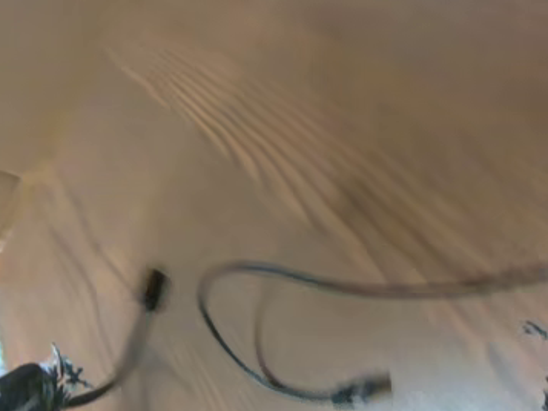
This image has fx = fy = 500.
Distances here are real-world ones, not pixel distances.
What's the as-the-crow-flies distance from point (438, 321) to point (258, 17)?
37.3 centimetres.
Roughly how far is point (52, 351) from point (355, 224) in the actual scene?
46.5 centimetres.
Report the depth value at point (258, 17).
53.1 centimetres.
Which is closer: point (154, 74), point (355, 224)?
Point (355, 224).
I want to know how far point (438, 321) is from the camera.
30.2 centimetres.
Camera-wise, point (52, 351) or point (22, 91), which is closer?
Point (52, 351).
